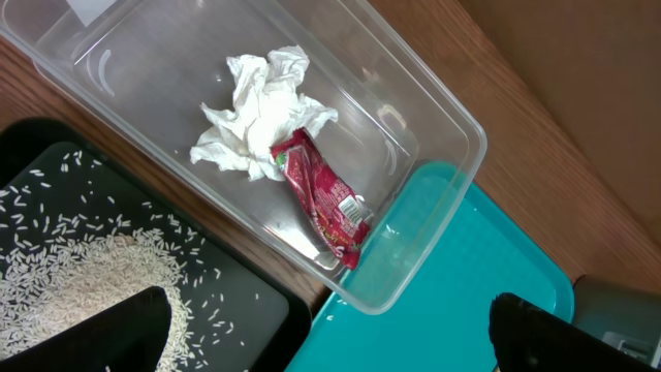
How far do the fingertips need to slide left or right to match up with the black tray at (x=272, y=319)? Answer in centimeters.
5.6 cm to the left
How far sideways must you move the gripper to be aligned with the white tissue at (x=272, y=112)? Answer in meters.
0.049 m to the left
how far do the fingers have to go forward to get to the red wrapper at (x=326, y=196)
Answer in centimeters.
20.4 cm
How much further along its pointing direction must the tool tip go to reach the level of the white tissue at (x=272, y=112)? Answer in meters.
0.203 m
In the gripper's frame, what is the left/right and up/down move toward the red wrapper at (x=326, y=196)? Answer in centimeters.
0.4 cm to the left / 7.2 cm down
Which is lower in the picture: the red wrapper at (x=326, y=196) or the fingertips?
the fingertips
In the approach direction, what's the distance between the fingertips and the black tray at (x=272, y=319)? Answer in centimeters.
15.8 cm
